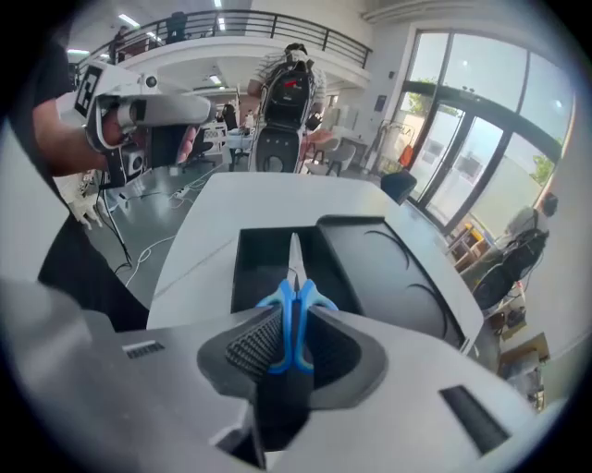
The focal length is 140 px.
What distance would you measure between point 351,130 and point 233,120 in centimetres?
342.4

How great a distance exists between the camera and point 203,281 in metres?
0.188

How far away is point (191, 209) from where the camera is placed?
297 millimetres

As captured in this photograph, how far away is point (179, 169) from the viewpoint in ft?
7.050

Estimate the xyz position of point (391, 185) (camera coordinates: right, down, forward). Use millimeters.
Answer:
(860, -481, 1096)

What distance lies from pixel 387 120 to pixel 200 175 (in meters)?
4.358

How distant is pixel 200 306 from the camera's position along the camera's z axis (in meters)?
0.162

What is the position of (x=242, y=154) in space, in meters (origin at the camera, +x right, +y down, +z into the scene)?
(-1.173, -1.765, 2.604)

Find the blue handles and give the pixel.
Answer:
(299, 314)

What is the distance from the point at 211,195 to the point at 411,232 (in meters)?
0.631

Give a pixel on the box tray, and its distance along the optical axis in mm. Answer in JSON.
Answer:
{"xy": [261, 269], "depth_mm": 221}

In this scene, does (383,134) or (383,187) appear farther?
(383,134)

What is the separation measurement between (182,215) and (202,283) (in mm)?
1721

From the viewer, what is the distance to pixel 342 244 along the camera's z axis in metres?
0.183

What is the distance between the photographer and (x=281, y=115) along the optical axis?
0.771 m

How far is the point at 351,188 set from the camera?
0.515 meters

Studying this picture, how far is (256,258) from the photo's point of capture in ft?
0.714

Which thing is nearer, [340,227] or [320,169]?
[340,227]

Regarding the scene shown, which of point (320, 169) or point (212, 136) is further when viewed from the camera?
point (212, 136)
